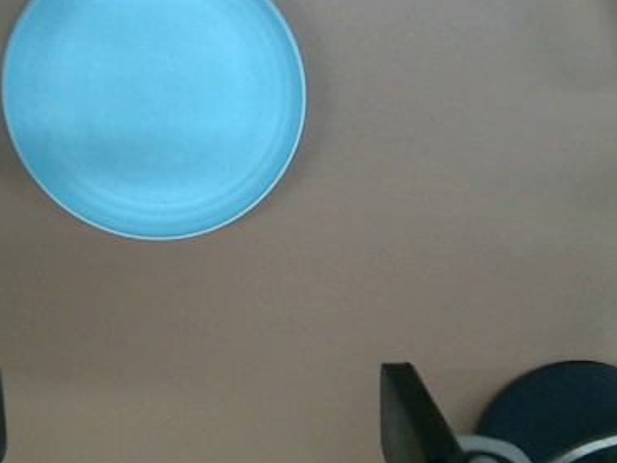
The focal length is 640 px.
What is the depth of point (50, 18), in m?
0.420
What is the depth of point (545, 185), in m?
0.463
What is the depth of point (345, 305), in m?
0.492
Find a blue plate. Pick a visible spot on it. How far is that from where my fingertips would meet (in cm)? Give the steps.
Where the fingertips would meet: pixel (194, 373), depth ≈ 16.4 cm
Blue plate: pixel (154, 79), depth ≈ 43.6 cm
Forward = object depth - fingertip depth = 43.6 - 16.4 = 27.2 cm
Right of the fingertips ≈ -4.5 cm
Down from the fingertips ≈ -10.1 cm
Total distance = √(forward² + right² + down²) = √(27.2² + (-4.5)² + (-10.1)²) = 29.4 cm
